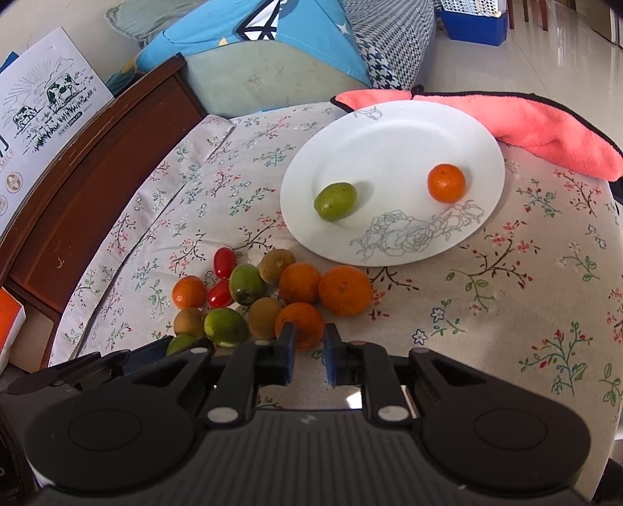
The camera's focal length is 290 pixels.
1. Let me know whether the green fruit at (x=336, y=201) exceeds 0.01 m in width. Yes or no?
yes
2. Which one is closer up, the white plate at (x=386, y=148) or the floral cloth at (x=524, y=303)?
the floral cloth
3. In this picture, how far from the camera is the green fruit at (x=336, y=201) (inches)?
8.6 in
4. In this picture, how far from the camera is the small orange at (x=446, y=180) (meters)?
0.182 m
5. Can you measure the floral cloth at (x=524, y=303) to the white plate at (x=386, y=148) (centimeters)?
18.8 cm
